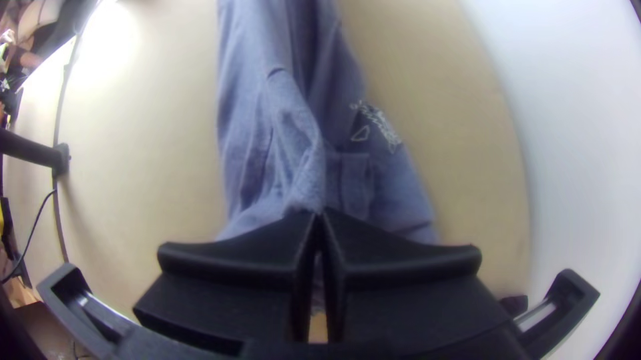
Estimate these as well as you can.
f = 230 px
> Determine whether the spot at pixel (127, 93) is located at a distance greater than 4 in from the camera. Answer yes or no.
yes
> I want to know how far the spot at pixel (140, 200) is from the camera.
18.6 cm
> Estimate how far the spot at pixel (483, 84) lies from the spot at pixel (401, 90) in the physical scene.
18.8 cm
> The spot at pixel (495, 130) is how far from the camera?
29.5 cm
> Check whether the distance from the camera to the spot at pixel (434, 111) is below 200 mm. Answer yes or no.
no
